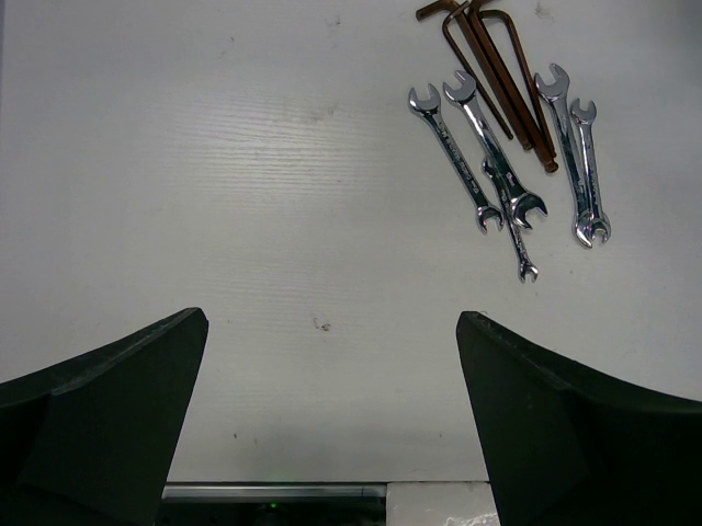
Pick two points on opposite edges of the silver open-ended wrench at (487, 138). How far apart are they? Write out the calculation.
Real span ≈ 12.7 cm
Edge pixels: (459, 87), (528, 211)
Apparent span = sqrt((528 - 459)^2 + (211 - 87)^2) = 142 px
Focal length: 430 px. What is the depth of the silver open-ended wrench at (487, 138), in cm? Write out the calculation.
Depth = focal length * real span / apparent span = 430 * 12.7 / 142 = 38.5 cm
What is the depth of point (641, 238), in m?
0.396
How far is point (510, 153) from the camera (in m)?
0.388
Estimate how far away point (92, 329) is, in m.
0.362
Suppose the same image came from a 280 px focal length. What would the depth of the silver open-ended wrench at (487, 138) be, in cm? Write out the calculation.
Depth = focal length * real span / apparent span = 280 * 12.7 / 142 = 25.0 cm
